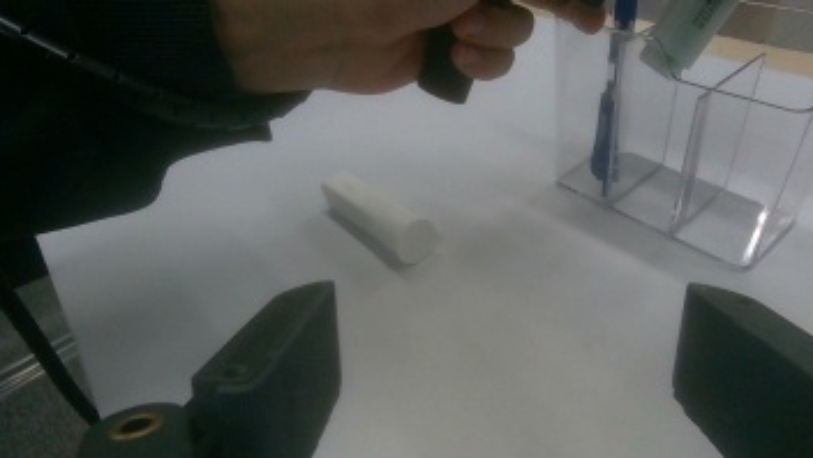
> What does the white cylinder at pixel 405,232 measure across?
I'd put it at 2.3 centimeters.
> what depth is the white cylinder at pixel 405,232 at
The white cylinder at pixel 405,232 sits about 26.8 centimeters away.
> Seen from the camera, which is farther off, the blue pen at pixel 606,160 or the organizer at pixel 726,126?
The blue pen is further.
